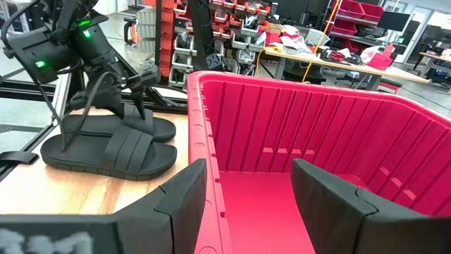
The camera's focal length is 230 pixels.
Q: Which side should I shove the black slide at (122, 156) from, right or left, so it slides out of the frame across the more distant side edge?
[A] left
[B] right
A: A
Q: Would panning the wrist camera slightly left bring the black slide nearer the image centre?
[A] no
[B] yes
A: B
